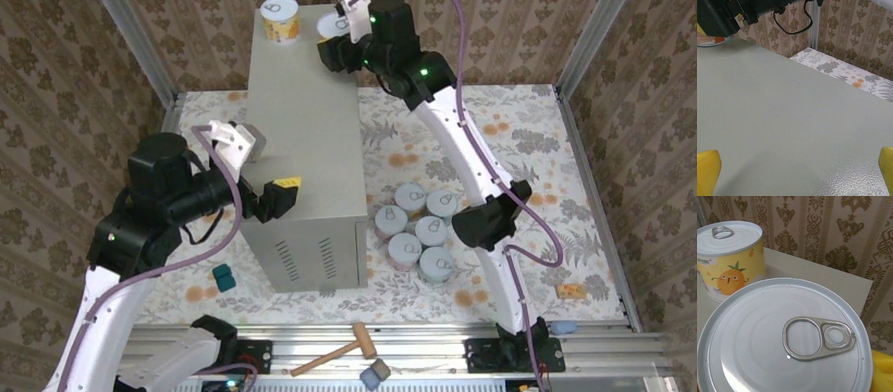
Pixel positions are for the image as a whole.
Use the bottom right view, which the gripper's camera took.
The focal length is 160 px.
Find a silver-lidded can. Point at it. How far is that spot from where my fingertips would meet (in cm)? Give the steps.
Where the fingertips would meet: pixel (783, 354), depth ≈ 9.3 cm
Silver-lidded can: pixel (783, 339), depth ≈ 7.2 cm
Ahead = object depth − fingertip depth = 7.2 − 9.3 = -2.1 cm
Right of the fingertips ≈ 0.0 cm
Down from the fingertips ≈ -1.5 cm
Total distance = √(ahead² + right² + down²) = √((-2.1)² + 0.0² + (-1.5)²) = 2.6 cm
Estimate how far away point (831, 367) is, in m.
0.07
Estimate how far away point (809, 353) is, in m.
0.07
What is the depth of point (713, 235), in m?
0.16
